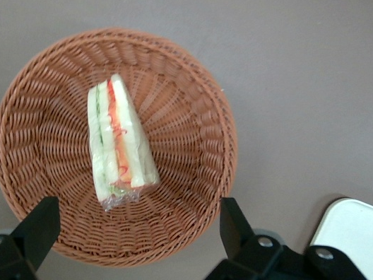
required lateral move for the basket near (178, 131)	Right
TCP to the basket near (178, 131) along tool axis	0.20 m
